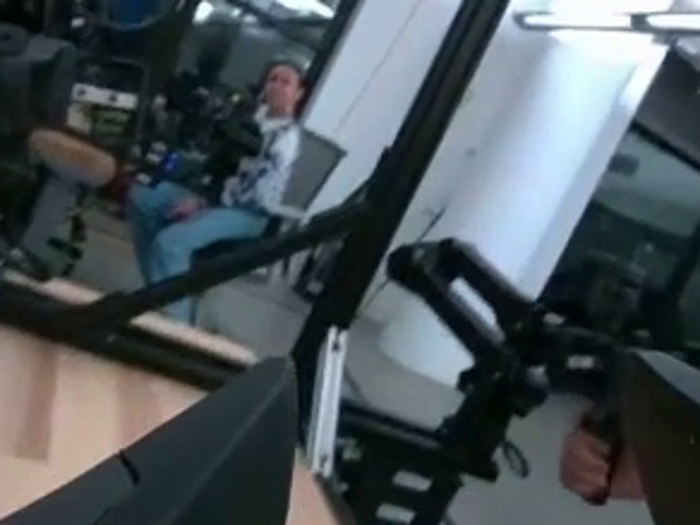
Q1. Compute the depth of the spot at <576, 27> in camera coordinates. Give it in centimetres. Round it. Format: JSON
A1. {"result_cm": 387}

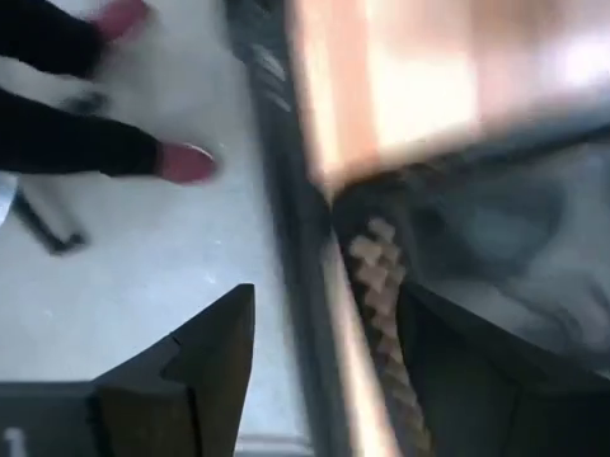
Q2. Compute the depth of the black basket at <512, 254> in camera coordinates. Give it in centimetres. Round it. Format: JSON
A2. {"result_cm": 15}

